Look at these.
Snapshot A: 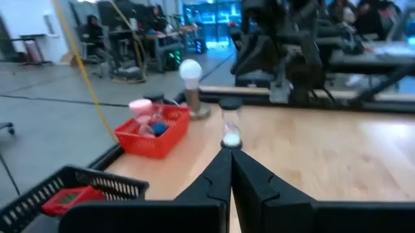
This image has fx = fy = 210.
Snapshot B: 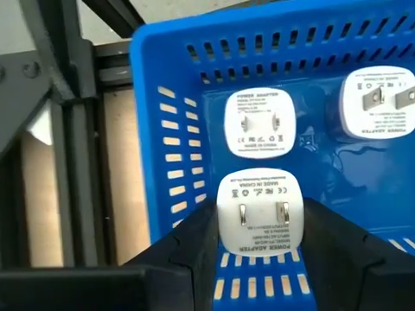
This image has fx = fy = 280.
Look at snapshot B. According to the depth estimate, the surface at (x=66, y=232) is 0.149 m from the camera.
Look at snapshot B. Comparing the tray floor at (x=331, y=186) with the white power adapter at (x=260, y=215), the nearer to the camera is the white power adapter.
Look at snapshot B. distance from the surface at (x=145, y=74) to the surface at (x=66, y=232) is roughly 0.096 m
